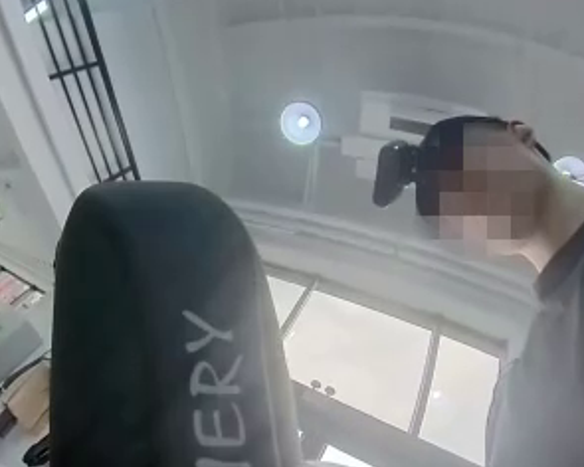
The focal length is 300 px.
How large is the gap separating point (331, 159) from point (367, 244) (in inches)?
47.04

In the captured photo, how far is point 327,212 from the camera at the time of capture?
175.72 inches

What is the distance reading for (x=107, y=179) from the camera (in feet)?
10.332

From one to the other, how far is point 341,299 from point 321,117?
7.500 ft

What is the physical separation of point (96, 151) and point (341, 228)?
313.5 cm

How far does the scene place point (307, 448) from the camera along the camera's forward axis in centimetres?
230.3

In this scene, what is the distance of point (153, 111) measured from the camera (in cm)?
379.2

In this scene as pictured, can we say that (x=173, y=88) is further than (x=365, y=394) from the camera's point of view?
Yes

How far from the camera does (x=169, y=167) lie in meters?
4.253

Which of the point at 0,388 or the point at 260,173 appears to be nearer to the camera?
the point at 0,388

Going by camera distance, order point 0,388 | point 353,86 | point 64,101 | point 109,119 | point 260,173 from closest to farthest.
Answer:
1. point 0,388
2. point 64,101
3. point 109,119
4. point 353,86
5. point 260,173

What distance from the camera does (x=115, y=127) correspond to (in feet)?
10.443

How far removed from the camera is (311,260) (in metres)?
4.247

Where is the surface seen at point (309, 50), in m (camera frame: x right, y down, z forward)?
(0.349, -2.309, 3.864)

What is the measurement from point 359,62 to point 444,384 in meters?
3.715

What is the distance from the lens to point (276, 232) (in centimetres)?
454.1

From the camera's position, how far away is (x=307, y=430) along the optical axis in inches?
96.40

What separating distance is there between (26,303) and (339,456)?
5.143 m

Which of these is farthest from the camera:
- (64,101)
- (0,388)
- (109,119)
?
(109,119)

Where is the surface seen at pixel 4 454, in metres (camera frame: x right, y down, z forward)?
(-2.507, 1.975, 1.342)

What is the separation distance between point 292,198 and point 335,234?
1155mm

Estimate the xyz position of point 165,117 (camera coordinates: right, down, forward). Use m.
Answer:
(-1.659, -1.731, 4.034)
